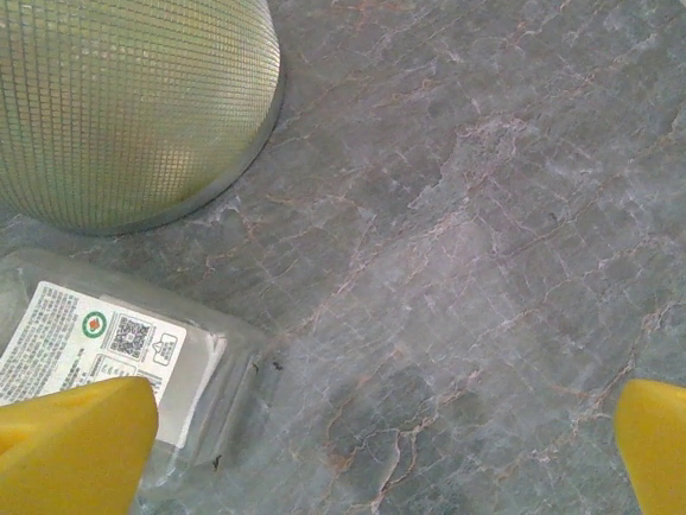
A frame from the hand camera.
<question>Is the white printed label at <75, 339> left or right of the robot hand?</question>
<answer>left</answer>
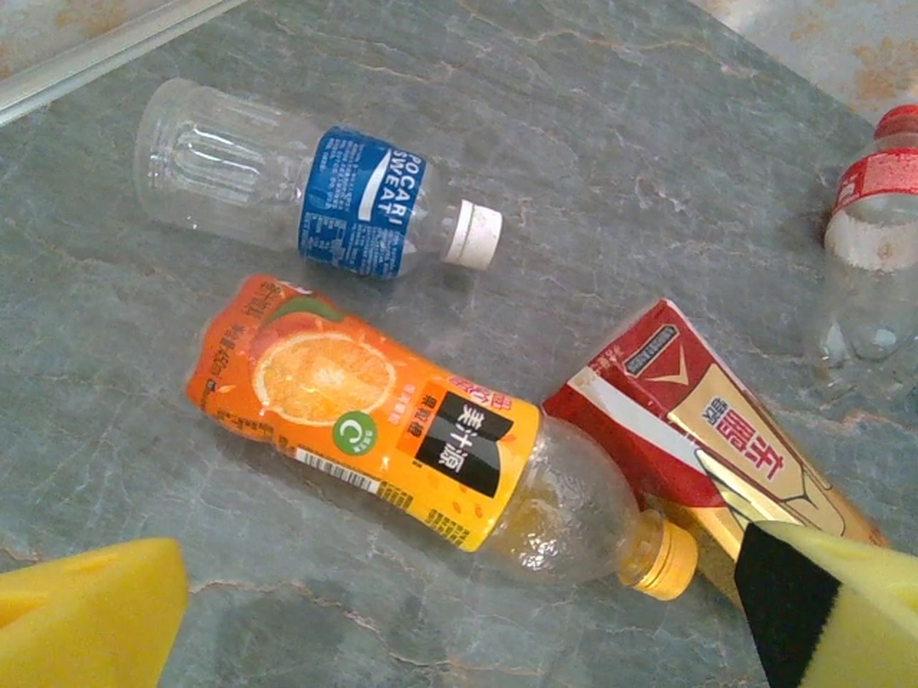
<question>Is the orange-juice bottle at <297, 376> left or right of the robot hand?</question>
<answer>left</answer>
